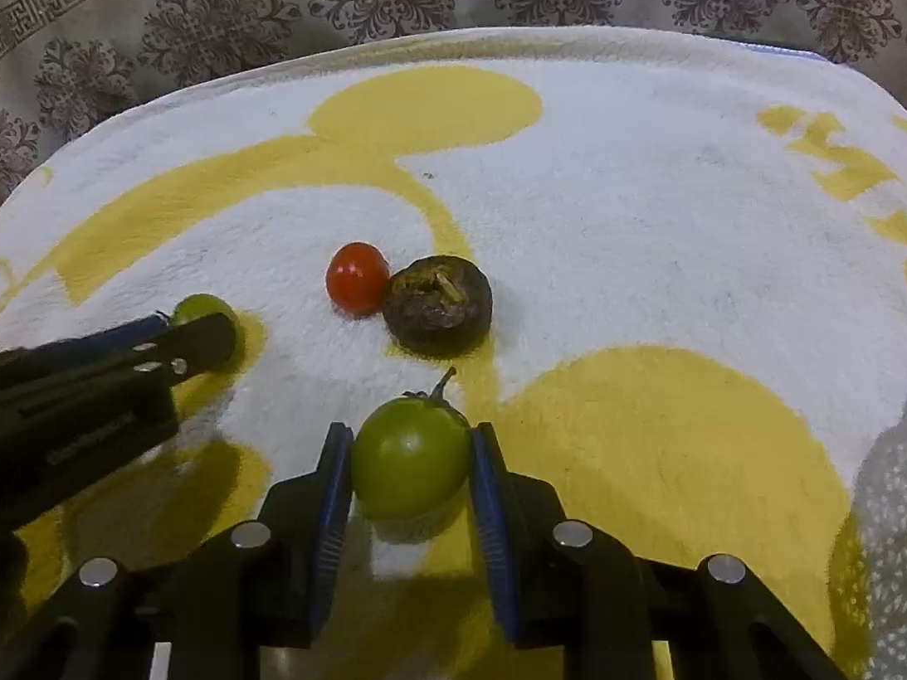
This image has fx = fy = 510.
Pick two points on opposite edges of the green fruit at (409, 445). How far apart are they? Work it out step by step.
True size ~ 2.8 cm
Edge pixels: (387, 402), (441, 504)
Size in pixels = sqrt((441 - 387)**2 + (504 - 402)**2) = 115 px
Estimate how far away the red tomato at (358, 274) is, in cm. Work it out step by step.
True size ~ 2.8 cm
Edge pixels: (346, 312), (369, 243)
Size in pixels = sqrt((369 - 346)**2 + (312 - 243)**2) = 73 px
Distance from the camera = focal length * true size / size in pixels = 510 * 2.8 / 73 = 19.6 cm
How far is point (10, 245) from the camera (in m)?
0.309
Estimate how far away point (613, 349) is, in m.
0.167
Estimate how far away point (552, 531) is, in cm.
7.8
